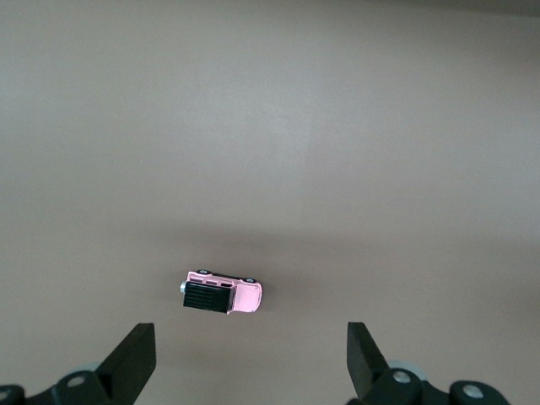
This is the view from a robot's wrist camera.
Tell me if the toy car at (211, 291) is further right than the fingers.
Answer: No.
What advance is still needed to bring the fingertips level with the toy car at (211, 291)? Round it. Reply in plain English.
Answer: The approach depth from the fingertips to the toy car at (211, 291) is about 34 cm.
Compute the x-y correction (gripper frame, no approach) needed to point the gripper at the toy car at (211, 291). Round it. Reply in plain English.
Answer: Aligning the claw with the toy car at (211, 291) in the gripper's frame takes 9 cm to the left and 10 cm down.
